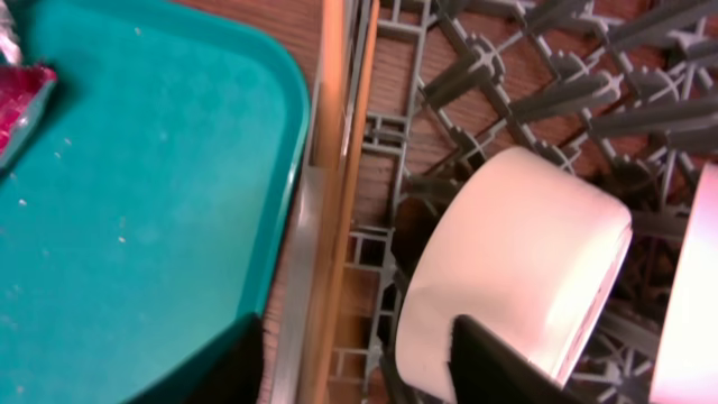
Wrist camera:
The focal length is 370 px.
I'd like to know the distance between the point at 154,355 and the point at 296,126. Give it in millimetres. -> That's roughly 172 mm.
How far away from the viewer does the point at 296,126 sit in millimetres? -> Approximately 220 mm.
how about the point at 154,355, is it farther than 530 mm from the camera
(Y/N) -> N
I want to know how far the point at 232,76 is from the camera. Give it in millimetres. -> Around 221 mm.
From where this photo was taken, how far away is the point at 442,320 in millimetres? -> Somewhere near 132 mm.
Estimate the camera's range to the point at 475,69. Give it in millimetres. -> The camera is 201 mm from the point at 475,69.
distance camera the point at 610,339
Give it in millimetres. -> I'd say 228 mm.
